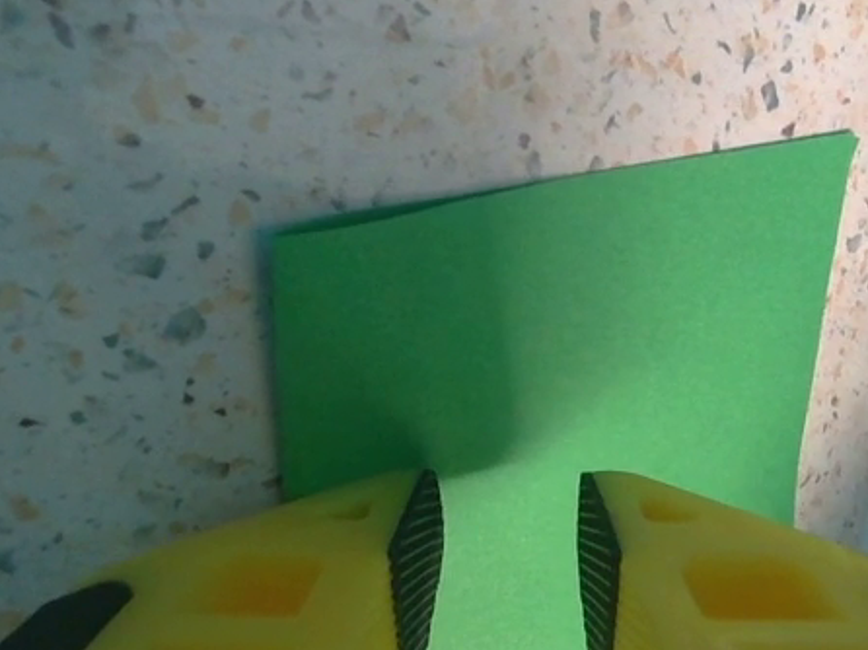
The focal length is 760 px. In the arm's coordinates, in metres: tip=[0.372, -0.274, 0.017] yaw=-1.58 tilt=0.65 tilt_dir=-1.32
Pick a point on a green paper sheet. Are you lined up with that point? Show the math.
Green paper sheet: at (522, 337)
Going straight down, the gripper lands at: (475, 479)
Gap right in the picture ~ 0.007 m
Gap up in the picture ~ 0.018 m
Picture right, in the arm's axes = (cos(yaw), sin(yaw)) = (cos(-1.58), sin(-1.58)) = (-0.009, -1.000)
Picture up, in the arm's axes = (-sin(yaw), cos(yaw)) = (1.000, -0.009)
Move = gap right * picture right + gap up * picture up = 0.007 * (-0.009, -1.000) + 0.018 * (1.000, -0.009) = (0.018, -0.007) m
Target = tip + move = (0.372, -0.274) + (0.018, -0.007) = (0.390, -0.281) m
Distance to move = sqrt(0.018**2 + (-0.007)**2) = 0.019 m
Lined up (within 0.02 m)? 0.019 < 0.02, so yes
